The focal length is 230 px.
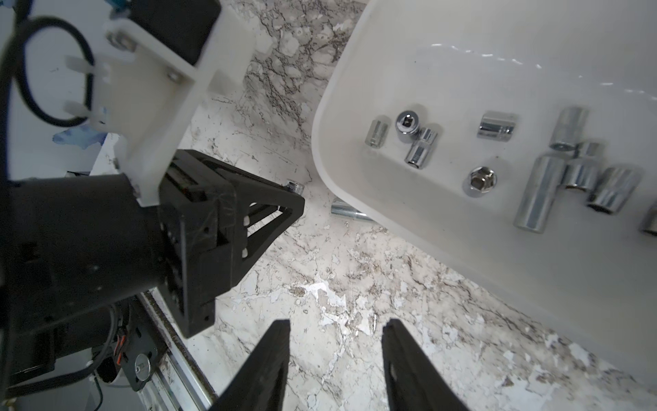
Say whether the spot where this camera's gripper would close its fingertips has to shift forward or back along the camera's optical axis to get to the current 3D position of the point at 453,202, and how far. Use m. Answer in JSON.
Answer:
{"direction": "forward", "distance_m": 0.090}

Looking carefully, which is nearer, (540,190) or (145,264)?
(145,264)

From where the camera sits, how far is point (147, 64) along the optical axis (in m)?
0.092

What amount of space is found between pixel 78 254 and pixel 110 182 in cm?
3.0

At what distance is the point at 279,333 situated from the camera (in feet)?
0.292

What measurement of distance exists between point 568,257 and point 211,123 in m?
0.378

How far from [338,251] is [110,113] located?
0.179 metres

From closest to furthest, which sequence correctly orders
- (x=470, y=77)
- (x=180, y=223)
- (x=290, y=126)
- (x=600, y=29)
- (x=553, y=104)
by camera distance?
(x=180, y=223), (x=600, y=29), (x=553, y=104), (x=470, y=77), (x=290, y=126)

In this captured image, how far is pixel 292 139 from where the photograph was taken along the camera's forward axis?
0.254 meters

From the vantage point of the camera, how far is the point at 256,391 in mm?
67

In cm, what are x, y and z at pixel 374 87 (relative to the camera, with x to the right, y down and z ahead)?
(4.2, -10.0, 21.2)

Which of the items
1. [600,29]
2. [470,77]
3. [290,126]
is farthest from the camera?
[290,126]

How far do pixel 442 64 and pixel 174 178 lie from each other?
0.711 feet

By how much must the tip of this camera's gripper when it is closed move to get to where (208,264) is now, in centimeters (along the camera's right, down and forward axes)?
(-5.4, -2.6, 0.7)

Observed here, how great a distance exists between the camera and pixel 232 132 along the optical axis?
291mm

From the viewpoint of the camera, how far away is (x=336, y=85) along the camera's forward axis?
167 mm

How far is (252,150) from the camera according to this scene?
10.84 inches

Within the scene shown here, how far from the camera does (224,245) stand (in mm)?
106

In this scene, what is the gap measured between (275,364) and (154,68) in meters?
0.117

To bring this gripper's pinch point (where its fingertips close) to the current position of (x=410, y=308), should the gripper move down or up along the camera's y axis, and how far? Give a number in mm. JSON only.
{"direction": "down", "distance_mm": 30}

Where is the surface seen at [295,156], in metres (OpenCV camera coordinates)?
(-0.036, -0.048, 0.250)

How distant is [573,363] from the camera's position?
15.2 cm

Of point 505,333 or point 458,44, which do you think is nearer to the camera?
point 505,333

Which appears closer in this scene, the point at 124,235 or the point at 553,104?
the point at 124,235

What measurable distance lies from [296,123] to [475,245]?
20.2 cm

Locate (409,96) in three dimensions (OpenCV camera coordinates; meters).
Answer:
(0.072, -0.090, 0.207)

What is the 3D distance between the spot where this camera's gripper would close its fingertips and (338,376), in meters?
0.150
